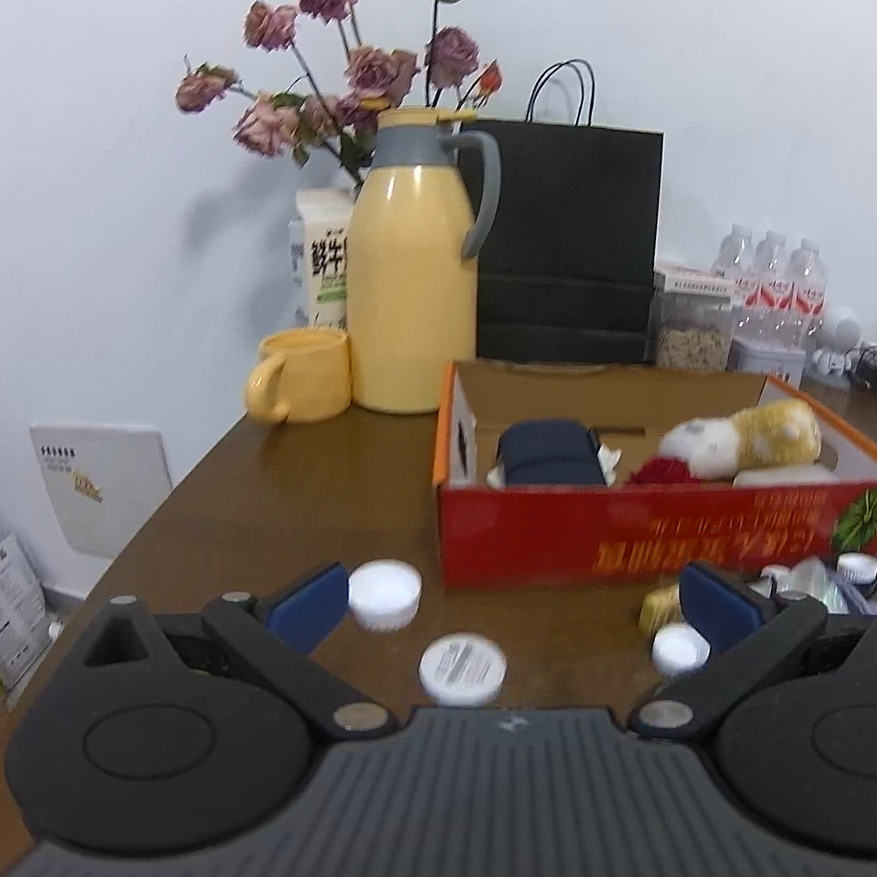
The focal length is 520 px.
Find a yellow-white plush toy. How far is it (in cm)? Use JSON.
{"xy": [749, 433], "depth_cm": 39.1}
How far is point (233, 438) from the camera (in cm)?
46.0
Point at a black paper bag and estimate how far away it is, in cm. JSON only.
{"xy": [567, 235], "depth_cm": 60.6}
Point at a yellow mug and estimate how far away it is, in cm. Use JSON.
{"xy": [302, 374], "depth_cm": 48.0}
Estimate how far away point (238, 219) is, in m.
0.670
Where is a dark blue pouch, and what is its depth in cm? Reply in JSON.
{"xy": [553, 454], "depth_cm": 37.4}
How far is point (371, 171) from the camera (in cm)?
46.0
